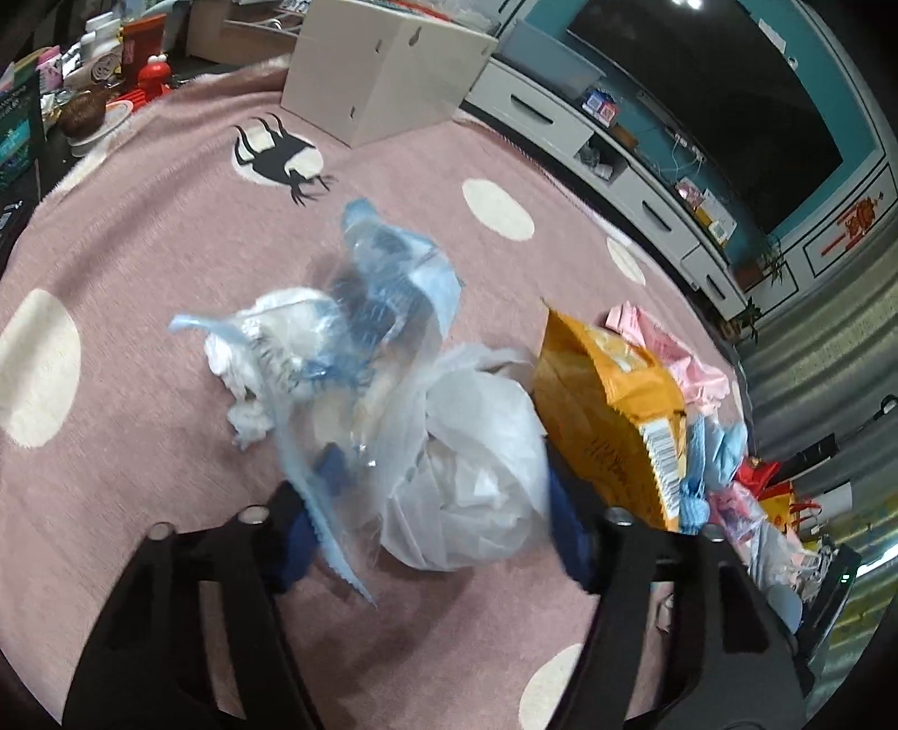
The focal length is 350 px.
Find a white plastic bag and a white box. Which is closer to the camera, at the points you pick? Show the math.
White plastic bag: pixel (456, 450), depth ≈ 9.3 cm
White box: pixel (372, 72), depth ≈ 17.1 cm
Comparison: 9.3 < 17.1
Closer to the camera: white plastic bag
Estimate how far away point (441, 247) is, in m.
0.21
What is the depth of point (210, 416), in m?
0.11
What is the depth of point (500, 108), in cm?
129.4
